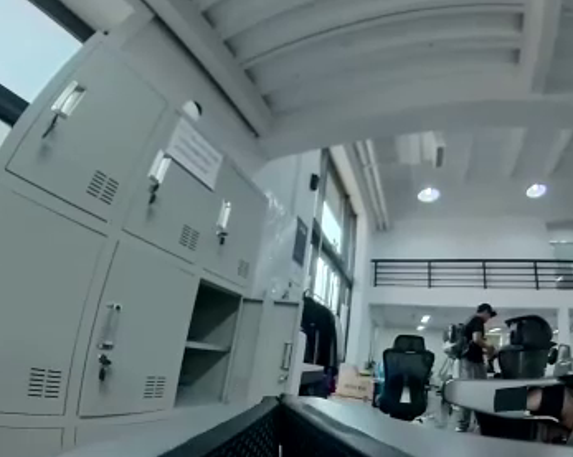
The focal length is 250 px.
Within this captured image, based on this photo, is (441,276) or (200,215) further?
(441,276)

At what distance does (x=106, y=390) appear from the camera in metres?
0.424

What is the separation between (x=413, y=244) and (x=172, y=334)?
6485 mm

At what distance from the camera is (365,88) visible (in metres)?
1.702

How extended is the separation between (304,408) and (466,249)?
697.5 cm

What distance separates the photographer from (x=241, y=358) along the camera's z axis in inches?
32.94

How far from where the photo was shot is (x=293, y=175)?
257.8cm

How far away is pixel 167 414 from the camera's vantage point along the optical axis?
0.554 m

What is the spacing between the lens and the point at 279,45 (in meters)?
1.519

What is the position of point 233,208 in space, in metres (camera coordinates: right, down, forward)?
(-0.202, -0.080, 0.958)

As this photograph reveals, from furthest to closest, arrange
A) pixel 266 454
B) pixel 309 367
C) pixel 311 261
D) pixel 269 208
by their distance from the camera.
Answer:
pixel 311 261
pixel 309 367
pixel 269 208
pixel 266 454

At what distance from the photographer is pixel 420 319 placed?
5.574 meters

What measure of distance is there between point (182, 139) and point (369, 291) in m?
5.796

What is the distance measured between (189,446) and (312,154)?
328.4cm

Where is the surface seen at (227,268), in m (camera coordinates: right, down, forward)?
(-0.218, 0.143, 0.888)

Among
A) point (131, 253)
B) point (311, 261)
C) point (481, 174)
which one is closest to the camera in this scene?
point (131, 253)

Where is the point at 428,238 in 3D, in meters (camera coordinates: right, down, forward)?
(3.602, 0.160, 5.972)

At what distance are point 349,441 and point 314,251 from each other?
11.502 feet

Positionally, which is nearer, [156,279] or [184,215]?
[156,279]

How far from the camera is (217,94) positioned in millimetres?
1623

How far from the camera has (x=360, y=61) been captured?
1.545 meters

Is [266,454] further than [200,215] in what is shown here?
No

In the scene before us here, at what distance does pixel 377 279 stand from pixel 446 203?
2.689 metres
